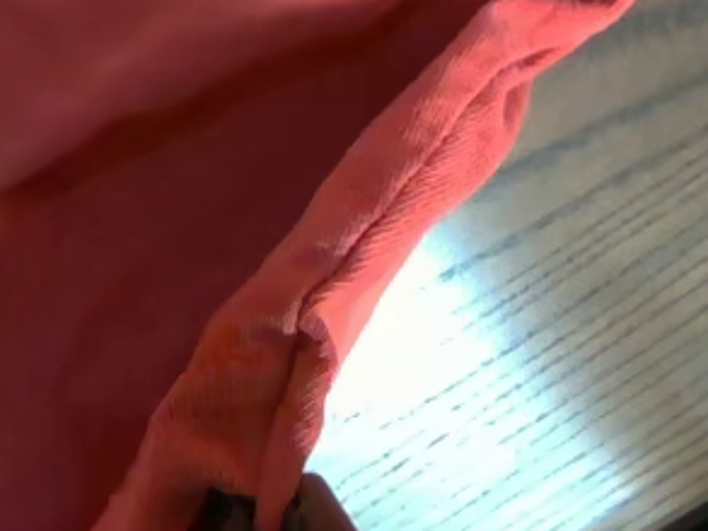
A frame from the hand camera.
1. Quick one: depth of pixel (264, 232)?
14.9 cm
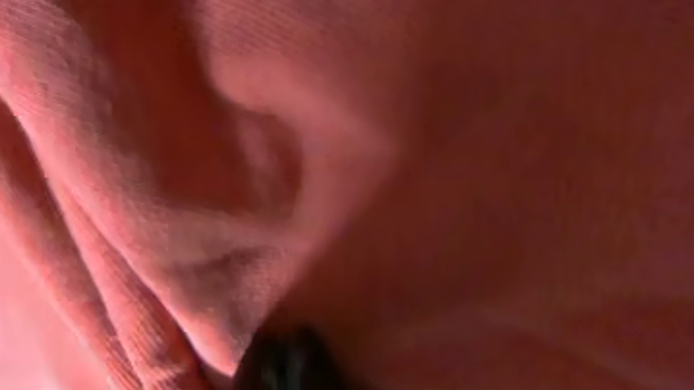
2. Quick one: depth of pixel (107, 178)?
9.4 cm
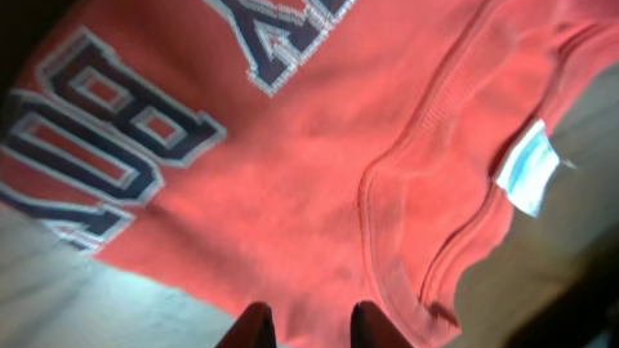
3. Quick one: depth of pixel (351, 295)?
20.0 cm
